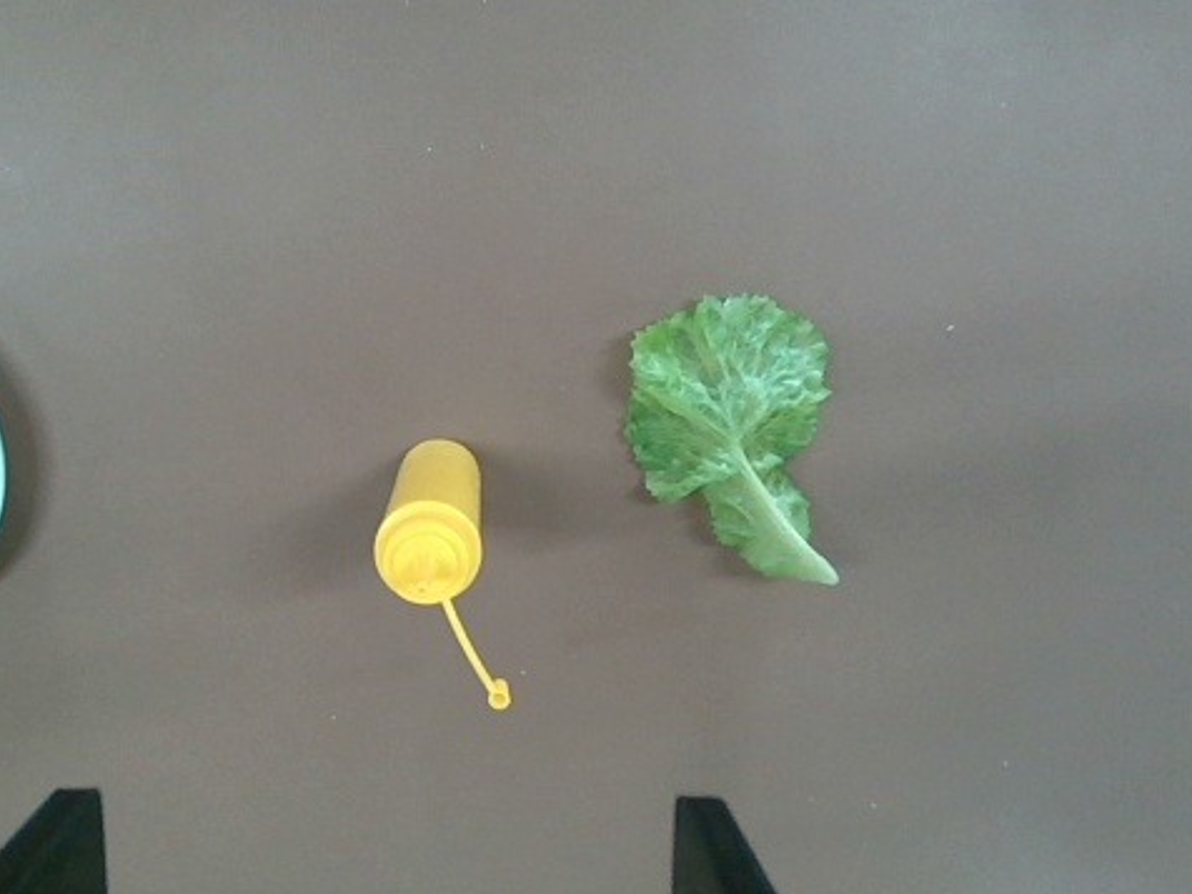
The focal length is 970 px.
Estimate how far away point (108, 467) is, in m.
0.564
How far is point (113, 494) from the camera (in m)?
0.569
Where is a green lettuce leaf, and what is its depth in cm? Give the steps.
Pixel: (732, 386)
Endpoints: (721, 299), (734, 547)
Size in the image = √((734 − 721)² + (547 − 299)²) = 248 px
Real size ≈ 13.8 cm
Distance from the camera = focal length × real size ÷ size in the image = 970 × 13.8 ÷ 248 = 54.0 cm
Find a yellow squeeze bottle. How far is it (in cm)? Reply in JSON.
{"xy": [431, 547], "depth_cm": 41.6}
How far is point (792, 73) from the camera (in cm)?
50.0
